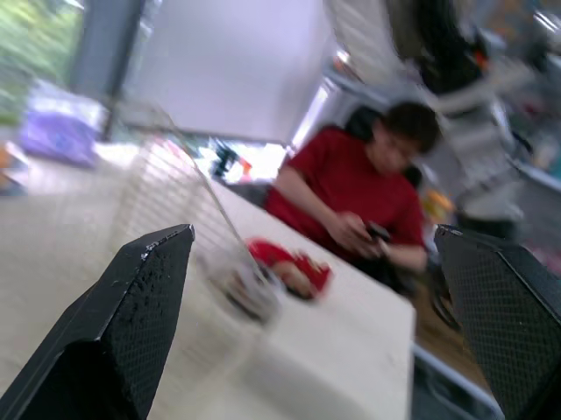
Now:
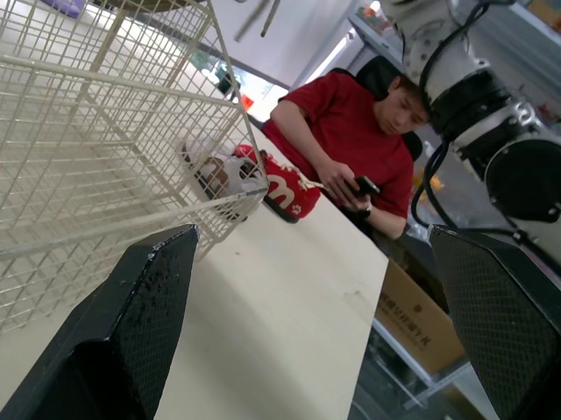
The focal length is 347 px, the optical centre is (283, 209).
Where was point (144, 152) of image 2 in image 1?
hidden
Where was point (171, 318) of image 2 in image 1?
on the gripper
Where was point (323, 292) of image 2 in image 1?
[355, 369]
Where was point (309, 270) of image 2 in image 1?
[338, 349]
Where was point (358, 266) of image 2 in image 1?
[385, 325]
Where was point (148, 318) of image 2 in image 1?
on the gripper
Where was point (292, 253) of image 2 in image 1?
[318, 336]
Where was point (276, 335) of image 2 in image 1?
out of view
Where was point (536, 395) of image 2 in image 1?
on the gripper
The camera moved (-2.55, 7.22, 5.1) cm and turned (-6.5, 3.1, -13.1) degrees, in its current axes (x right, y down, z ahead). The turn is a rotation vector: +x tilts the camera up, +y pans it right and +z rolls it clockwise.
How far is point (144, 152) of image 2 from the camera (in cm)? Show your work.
Match in image 1: hidden, so can't triangulate
Depth by eye ≈ 39.2 cm
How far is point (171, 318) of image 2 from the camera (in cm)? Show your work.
Match in image 1: it moves with the camera, so can't triangulate
Depth by eye ≈ 7.9 cm
